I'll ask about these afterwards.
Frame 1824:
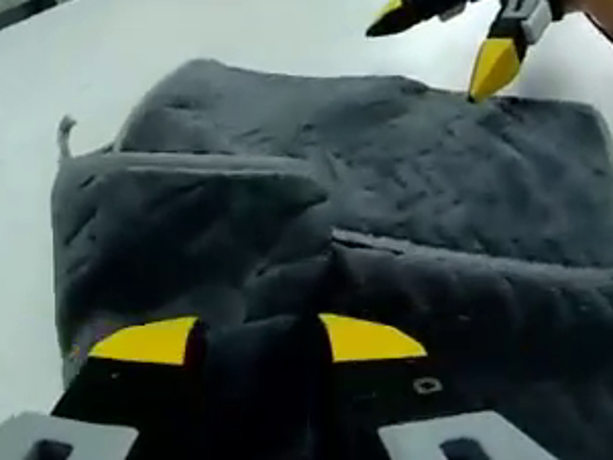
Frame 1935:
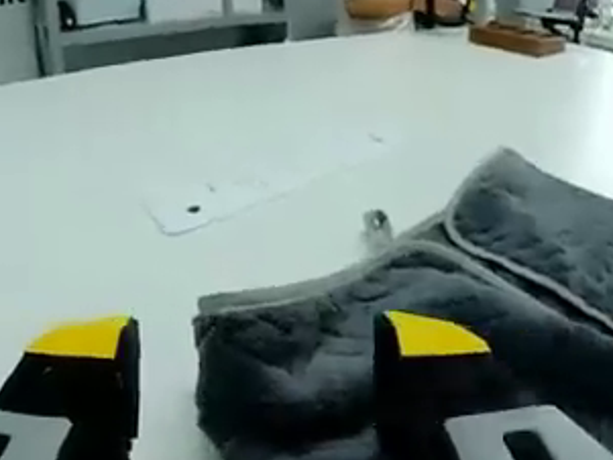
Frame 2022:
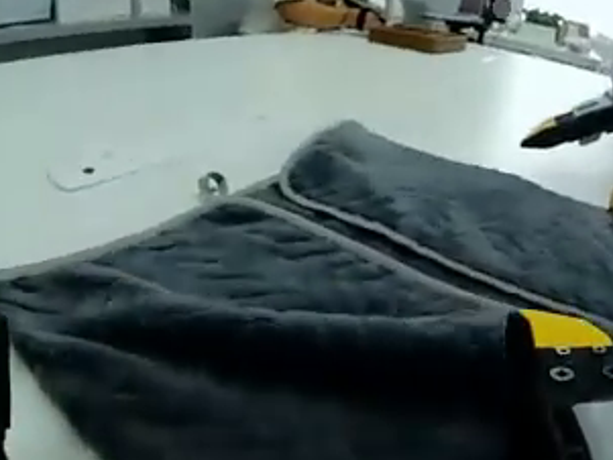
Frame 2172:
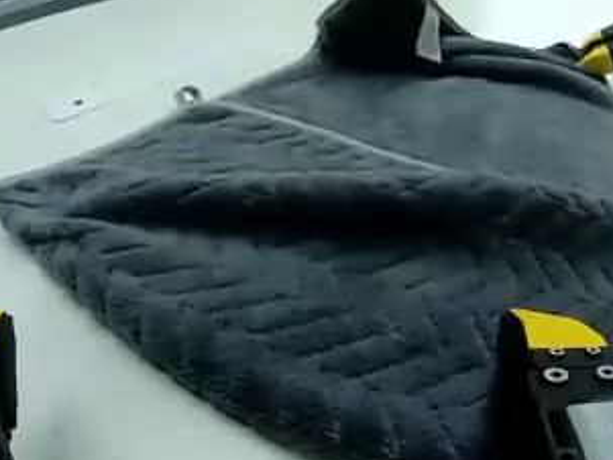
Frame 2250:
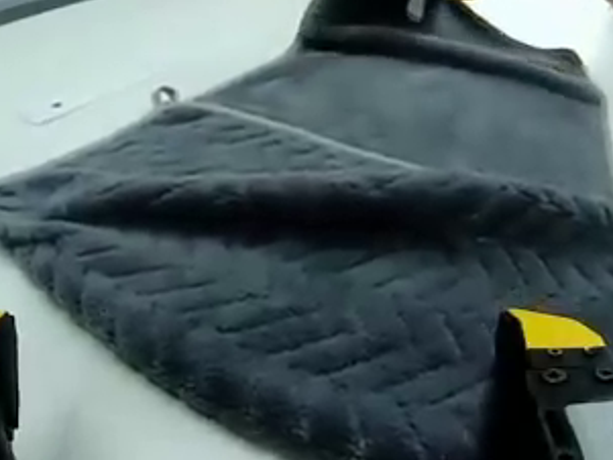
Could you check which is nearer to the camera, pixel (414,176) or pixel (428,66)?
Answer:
pixel (414,176)
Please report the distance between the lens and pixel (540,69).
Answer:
37.2 cm
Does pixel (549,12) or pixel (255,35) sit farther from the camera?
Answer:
pixel (549,12)
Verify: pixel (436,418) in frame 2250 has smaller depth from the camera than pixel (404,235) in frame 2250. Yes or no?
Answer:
yes
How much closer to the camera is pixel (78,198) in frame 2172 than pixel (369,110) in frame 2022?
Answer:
35.6 cm
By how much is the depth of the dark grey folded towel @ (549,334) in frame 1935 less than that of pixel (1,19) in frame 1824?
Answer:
172.0 cm
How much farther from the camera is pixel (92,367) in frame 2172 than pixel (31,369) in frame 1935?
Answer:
6.5 cm
